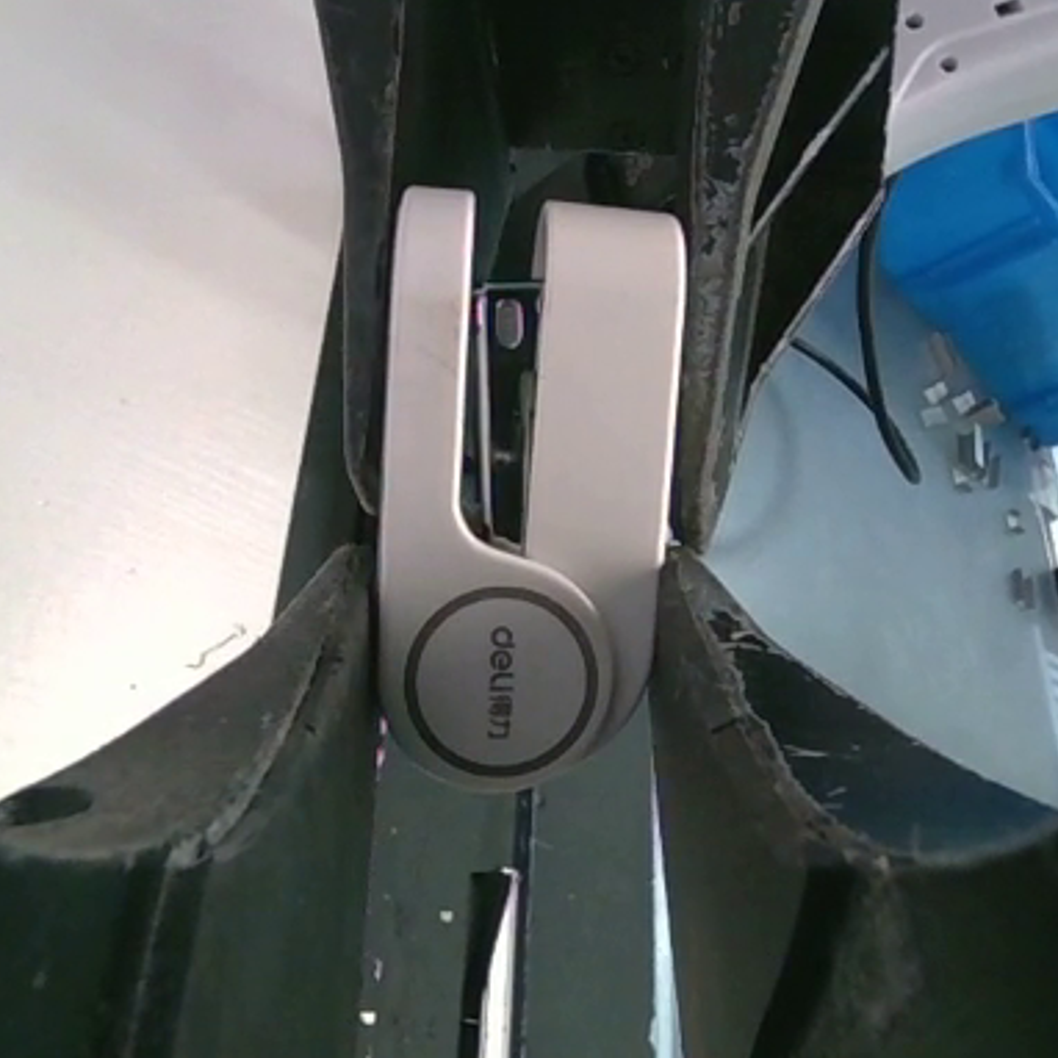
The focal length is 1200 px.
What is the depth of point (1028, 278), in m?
0.74
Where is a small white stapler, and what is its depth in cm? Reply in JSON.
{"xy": [513, 619], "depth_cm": 12.8}
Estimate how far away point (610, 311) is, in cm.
13.0
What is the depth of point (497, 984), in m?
0.35
